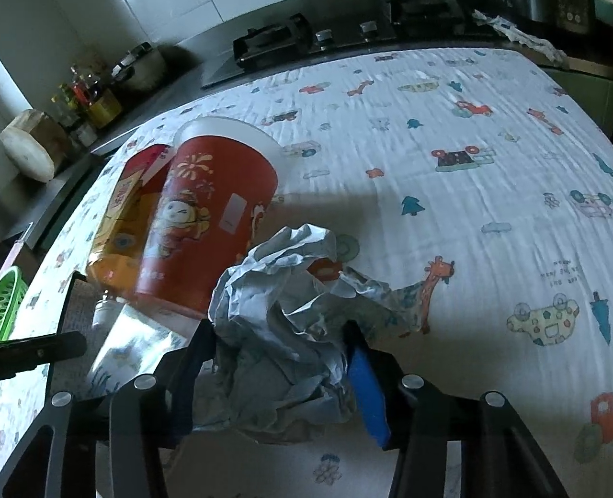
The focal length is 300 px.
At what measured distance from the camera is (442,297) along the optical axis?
148 millimetres

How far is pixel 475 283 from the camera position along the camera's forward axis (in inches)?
5.74

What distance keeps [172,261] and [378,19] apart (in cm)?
83.0

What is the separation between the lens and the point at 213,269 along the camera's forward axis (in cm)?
15.2

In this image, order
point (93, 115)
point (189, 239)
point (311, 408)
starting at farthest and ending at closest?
point (93, 115) → point (189, 239) → point (311, 408)

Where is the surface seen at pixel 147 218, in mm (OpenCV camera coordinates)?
(-115, -23, 192)

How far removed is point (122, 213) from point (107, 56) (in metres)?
1.308

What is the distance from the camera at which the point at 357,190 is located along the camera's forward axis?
21.6cm

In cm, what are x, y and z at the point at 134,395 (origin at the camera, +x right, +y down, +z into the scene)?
(-4.4, 3.9, 6.1)

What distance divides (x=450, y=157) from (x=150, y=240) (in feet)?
0.738

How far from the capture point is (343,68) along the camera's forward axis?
392 millimetres

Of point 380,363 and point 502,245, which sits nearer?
point 380,363

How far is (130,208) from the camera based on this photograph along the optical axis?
0.191 metres

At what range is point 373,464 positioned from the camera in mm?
107

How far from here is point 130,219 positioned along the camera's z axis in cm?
18.6

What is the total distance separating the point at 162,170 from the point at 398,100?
0.826ft

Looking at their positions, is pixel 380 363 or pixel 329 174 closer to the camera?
pixel 380 363

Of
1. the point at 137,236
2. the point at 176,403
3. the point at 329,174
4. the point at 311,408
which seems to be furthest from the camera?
the point at 329,174

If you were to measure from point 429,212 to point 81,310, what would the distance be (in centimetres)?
25.9

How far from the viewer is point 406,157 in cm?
22.3

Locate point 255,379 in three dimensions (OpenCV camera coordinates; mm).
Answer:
(-17, 47, 97)

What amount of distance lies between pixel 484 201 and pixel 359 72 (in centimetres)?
29.3

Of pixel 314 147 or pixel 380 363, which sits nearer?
pixel 380 363
